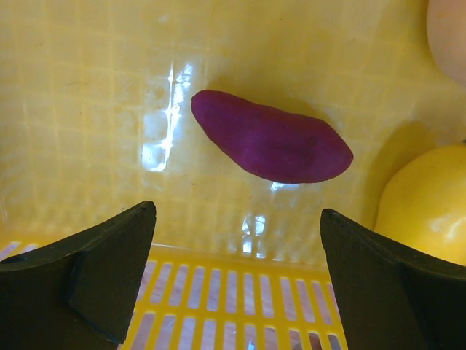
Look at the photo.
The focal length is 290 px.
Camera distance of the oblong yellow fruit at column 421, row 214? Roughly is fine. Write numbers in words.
Seven inches.
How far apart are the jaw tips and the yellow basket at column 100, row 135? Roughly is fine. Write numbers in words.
Five inches.
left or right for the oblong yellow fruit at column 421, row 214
Right.
